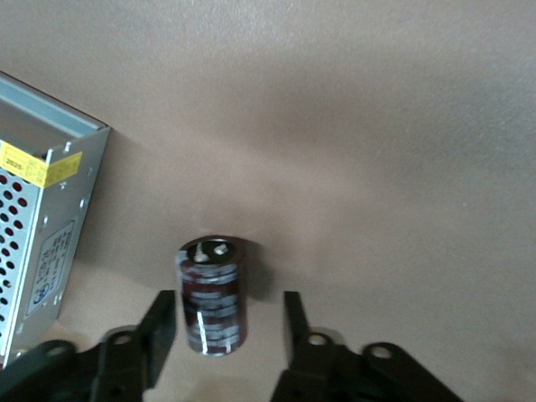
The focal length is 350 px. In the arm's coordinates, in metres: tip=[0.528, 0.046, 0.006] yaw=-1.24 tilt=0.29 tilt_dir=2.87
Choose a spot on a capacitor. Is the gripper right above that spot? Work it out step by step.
Capacitor: at (213, 296)
Where the gripper would land: (228, 321)
Offset right in the image ≈ -0.001 m
Offset up in the image ≈ 0.025 m
Image right, in the arm's axes = (cos(yaw), sin(yaw)) = (cos(-1.24), sin(-1.24)) = (0.325, -0.946)
Image up, in the arm's axes = (-sin(yaw), cos(yaw)) = (0.946, 0.325)
Move = offset right × image right + offset up × image up = -0.001 × (0.325, -0.946) + 0.025 × (0.946, 0.325) = (0.023, 0.009) m
Target = tip + move = (0.528, 0.046) + (0.023, 0.009) = (0.551, 0.055) m
Distance to move = √(0.023² + 0.009²) = 0.025 m
Lined up (within 0.02 m)? 0.025 ≥ 0.02, so no
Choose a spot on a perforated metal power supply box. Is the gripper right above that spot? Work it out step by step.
Perforated metal power supply box: at (13, 231)
Where the gripper would land: (228, 321)
Offset right in the image ≈ -0.077 m
Offset up in the image ≈ 0.055 m
Image right, in the arm's axes = (cos(yaw), sin(yaw)) = (cos(-1.24), sin(-1.24)) = (0.325, -0.946)
Image up, in the arm's axes = (-sin(yaw), cos(yaw)) = (0.946, 0.325)
Move = offset right × image right + offset up × image up = -0.077 × (0.325, -0.946) + 0.055 × (0.946, 0.325) = (0.027, 0.091) m
Target = tip + move = (0.528, 0.046) + (0.027, 0.091) = (0.555, 0.137) m
Distance to move = √(0.027² + 0.091²) = 0.095 m
Lined up (within 0.02 m)? 0.095 ≥ 0.02, so no
